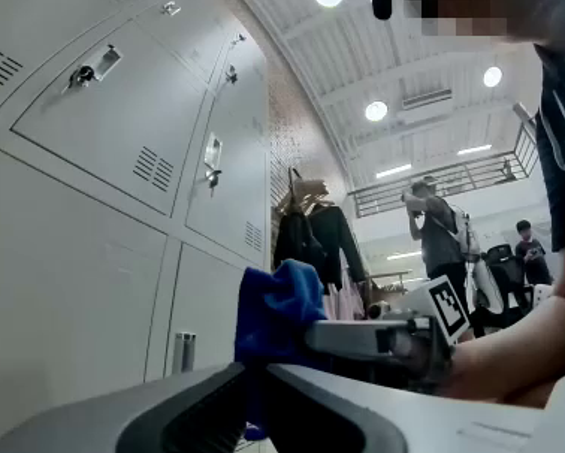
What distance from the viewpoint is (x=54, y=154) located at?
0.666ft

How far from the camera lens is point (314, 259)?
51.34 inches

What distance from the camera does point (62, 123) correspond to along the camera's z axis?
0.22 m

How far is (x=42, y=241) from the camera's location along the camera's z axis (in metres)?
0.17

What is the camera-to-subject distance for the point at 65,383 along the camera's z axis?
0.457 ft

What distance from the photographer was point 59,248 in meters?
0.19

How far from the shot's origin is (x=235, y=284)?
18.10 inches
